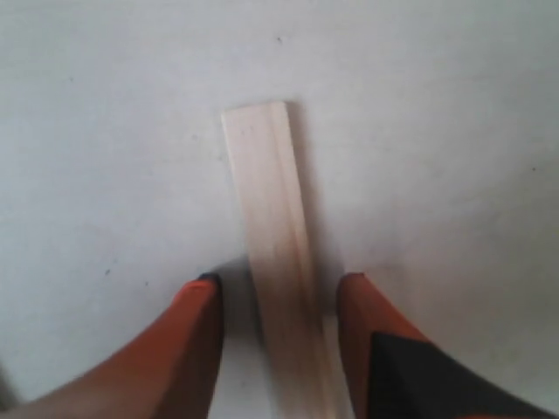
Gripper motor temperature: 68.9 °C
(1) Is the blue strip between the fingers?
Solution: There is a strip between the fingers, but it's pale pinkish-tan, not blue.
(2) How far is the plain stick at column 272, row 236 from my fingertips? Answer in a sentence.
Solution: The plain stick at column 272, row 236 is located 0.8 inches from the end effector's fingertips.
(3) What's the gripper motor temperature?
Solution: 68.9 °C
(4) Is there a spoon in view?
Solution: No, no spoon.
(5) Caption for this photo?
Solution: Gripper over a flat strip
